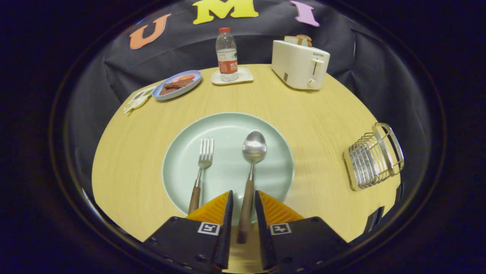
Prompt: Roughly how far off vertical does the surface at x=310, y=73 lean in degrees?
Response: 1

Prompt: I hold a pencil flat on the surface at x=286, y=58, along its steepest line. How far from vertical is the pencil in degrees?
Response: 1

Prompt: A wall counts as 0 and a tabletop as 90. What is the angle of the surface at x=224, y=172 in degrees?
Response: 90

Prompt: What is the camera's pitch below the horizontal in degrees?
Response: 56

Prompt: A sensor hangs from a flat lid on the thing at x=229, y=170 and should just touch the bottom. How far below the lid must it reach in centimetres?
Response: 2.4

